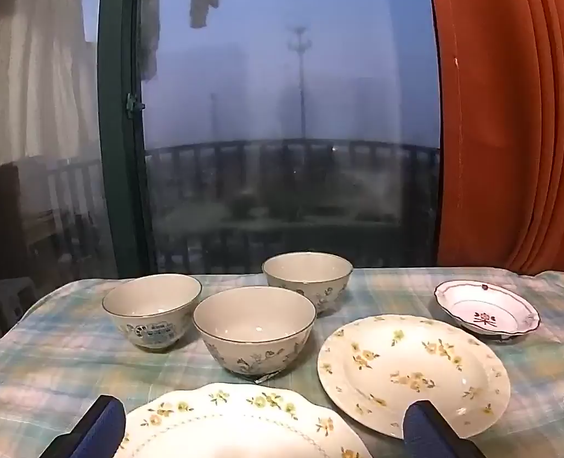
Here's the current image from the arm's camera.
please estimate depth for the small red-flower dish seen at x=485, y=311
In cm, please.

43.9 cm

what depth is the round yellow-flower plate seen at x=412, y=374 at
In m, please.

0.326 m

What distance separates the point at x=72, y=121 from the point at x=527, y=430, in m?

1.058 m

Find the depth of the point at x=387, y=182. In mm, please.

793 mm

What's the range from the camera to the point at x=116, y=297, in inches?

16.1 in

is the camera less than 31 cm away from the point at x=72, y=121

no

